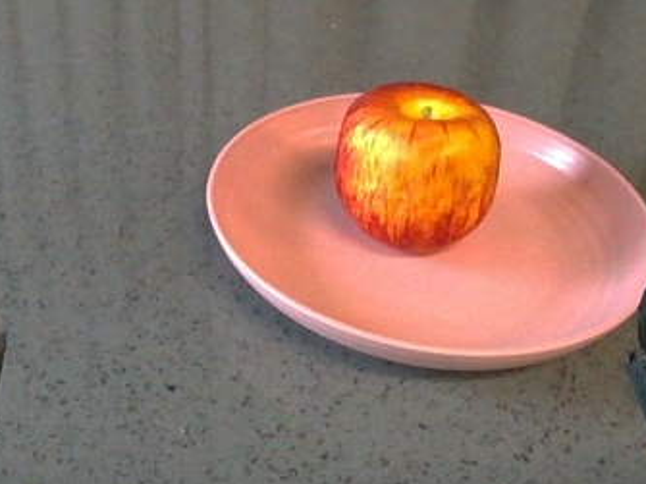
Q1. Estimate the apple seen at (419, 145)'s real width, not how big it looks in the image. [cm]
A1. approximately 6.8 cm

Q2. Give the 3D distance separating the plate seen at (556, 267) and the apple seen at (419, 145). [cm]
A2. approximately 8.7 cm

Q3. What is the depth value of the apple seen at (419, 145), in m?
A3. approximately 0.310 m

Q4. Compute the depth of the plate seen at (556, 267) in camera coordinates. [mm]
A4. approximately 332 mm

